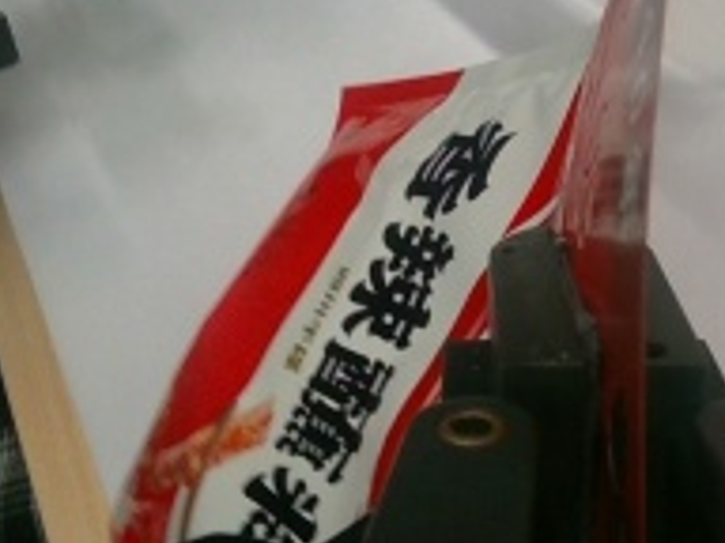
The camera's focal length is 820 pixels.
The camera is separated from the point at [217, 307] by 27.8 cm.
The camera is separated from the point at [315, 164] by 29.1 cm.
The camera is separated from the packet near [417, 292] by 24.5 cm.
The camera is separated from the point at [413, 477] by 6.7 cm.
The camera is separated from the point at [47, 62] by 39.4 cm.
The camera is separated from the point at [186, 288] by 28.8 cm.
